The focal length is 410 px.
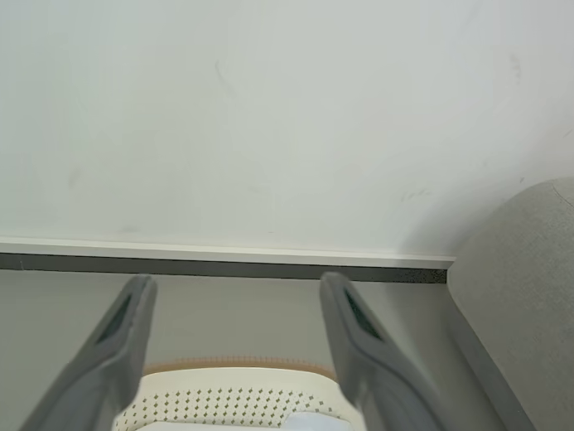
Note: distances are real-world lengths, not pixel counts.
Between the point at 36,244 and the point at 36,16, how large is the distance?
0.358 metres

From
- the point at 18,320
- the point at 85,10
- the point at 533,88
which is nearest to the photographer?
the point at 85,10

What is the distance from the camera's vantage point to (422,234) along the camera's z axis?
0.823 metres

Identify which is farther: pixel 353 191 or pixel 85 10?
pixel 353 191

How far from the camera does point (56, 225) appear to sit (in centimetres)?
63.3

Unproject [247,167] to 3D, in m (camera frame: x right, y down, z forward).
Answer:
(-0.063, -0.077, 0.649)

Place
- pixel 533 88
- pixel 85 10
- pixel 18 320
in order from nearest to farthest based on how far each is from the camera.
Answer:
1. pixel 85 10
2. pixel 18 320
3. pixel 533 88

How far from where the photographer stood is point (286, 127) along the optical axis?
0.625 m

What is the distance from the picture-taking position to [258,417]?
19.67 inches

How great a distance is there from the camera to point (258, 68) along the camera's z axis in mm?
566

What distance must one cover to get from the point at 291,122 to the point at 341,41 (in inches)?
4.83

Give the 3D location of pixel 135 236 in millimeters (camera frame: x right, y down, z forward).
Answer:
(-264, 35, 682)

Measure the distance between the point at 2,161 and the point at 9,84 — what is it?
119 mm

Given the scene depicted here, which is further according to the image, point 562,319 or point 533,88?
point 533,88

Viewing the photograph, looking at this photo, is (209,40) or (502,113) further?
(502,113)

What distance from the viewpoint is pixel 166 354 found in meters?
0.601

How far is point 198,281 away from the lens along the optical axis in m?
0.747

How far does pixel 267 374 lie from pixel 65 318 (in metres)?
0.367

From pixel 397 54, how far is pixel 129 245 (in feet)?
1.677

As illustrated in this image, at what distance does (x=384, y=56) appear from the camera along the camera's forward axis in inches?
23.47

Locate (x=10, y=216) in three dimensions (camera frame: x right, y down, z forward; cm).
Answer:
(-45.0, -0.1, 60.4)

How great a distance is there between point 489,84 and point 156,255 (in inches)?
23.31

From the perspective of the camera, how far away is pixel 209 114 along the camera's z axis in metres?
0.587
